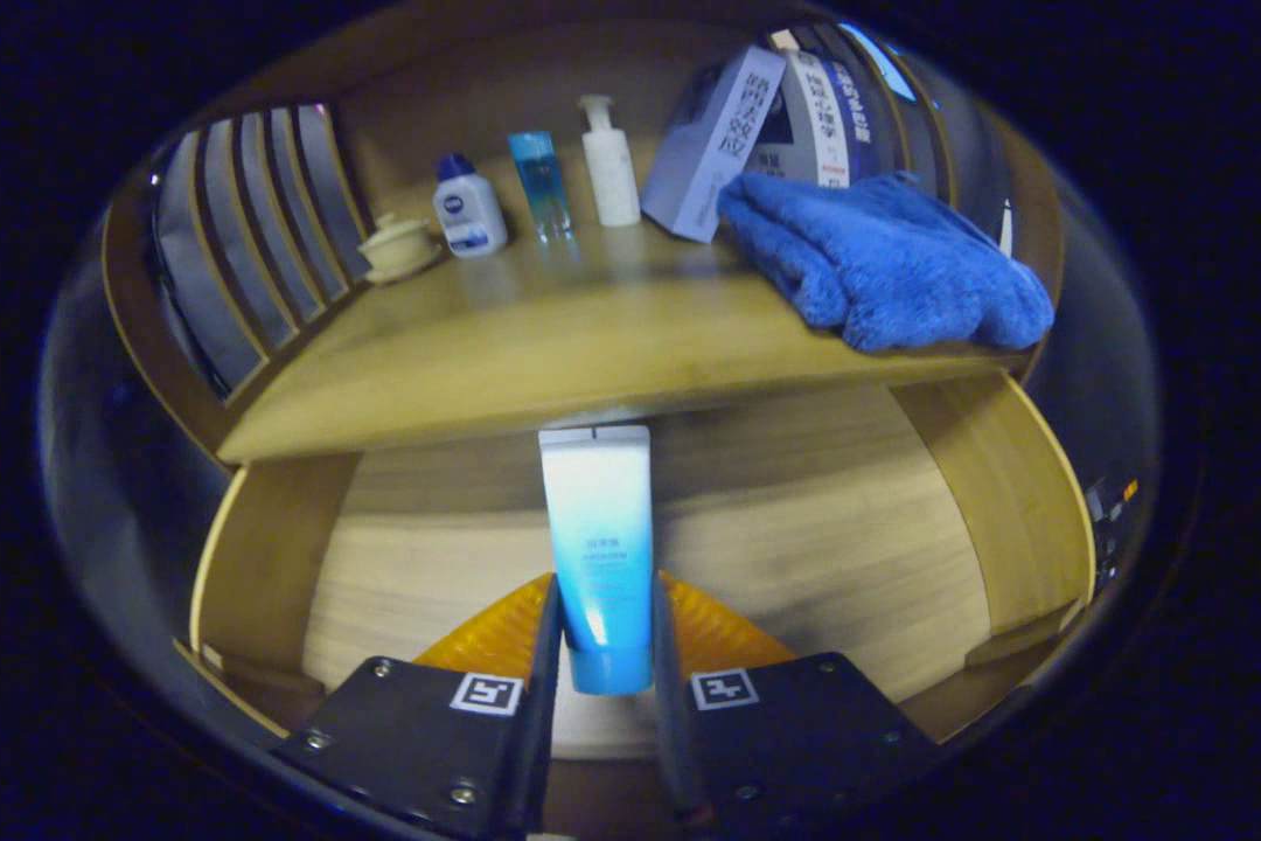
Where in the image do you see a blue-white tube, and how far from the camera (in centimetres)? (600, 549), 13.7 centimeters
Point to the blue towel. (884, 263)
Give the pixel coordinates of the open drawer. (785, 549)
